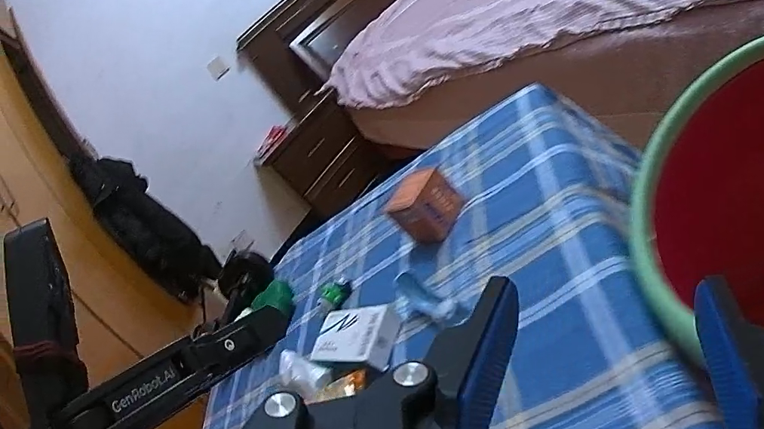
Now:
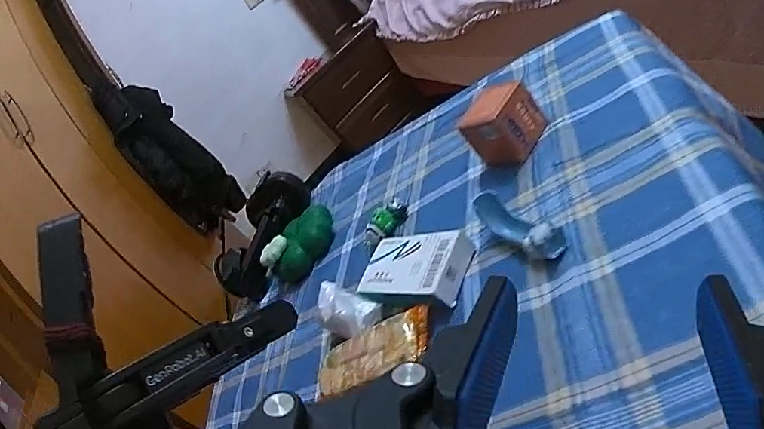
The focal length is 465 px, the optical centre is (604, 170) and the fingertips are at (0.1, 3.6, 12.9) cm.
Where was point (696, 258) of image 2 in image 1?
[569, 326]
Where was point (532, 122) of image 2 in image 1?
[449, 203]
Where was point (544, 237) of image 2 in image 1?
[450, 311]
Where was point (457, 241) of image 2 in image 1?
[385, 315]
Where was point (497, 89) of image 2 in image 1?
[418, 174]
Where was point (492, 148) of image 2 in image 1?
[416, 229]
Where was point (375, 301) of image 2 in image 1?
[324, 367]
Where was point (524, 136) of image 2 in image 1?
[442, 216]
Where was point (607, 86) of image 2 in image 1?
[515, 164]
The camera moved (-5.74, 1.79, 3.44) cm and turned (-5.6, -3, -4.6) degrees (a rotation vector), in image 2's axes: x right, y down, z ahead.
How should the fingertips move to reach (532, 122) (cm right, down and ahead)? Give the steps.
In image 1: (449, 203)
Lens distortion: too large to triangulate
Estimated depth ≈ 35.6 cm
Right of the camera = (x − centre x) × depth / focal length = (532 − 604) × 35.6 / 465 = -5.5 cm
Down from the camera = (y − centre y) × depth / focal length = (122 − 170) × 35.6 / 465 = -3.7 cm
From the fingertips = (right, down, depth) − fingertips = (-5.5, -3.7, 35.6) − (0.1, 3.6, 12.9) = (-5.6, -7.3, 22.7) cm
Between the fingers? no
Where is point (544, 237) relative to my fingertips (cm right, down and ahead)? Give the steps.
In image 1: (450, 311)
Lens distortion: too large to triangulate
Estimated depth ≈ 25.7 cm
Right of the camera = (x − centre x) × depth / focal length = (544 − 604) × 25.7 / 465 = -3.3 cm
Down from the camera = (y − centre y) × depth / focal length = (237 − 170) × 25.7 / 465 = 3.7 cm
From the fingertips = (right, down, depth) − fingertips = (-3.3, 3.7, 25.7) − (0.1, 3.6, 12.9) = (-3.4, 0.1, 12.8) cm
Between the fingers? no
